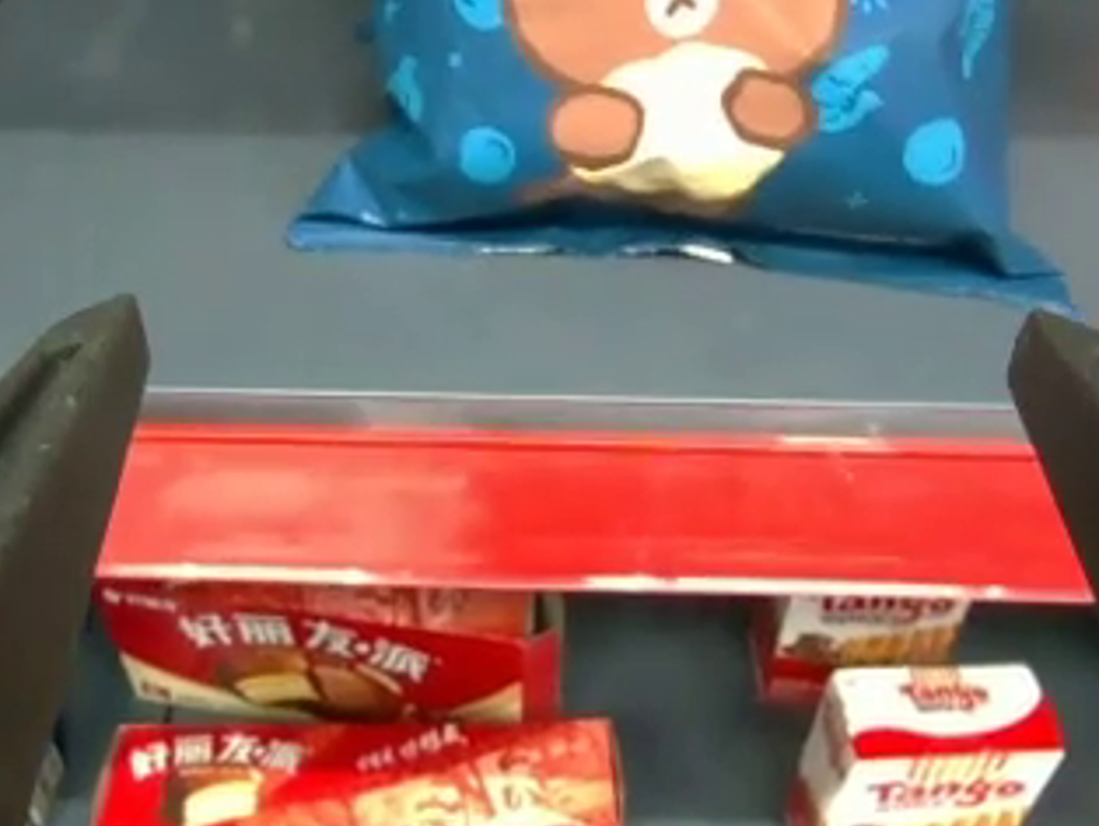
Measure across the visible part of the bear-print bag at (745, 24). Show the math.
True size ≈ 17.2 cm
Edges: (372, 24), (1006, 24)
Size in pixels = 1006 − 372 = 634 px
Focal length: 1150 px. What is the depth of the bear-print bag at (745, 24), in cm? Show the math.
Depth = focal length × true size / size in pixels = 1150 × 17.2 / 634 = 31.2 cm
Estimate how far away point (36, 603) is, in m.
0.093
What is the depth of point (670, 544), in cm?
30.0
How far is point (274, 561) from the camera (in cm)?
29.9
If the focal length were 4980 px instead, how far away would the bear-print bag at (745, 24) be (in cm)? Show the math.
Depth = focal length × true size / size in pixels = 4980 × 17.2 / 634 = 135.1 cm
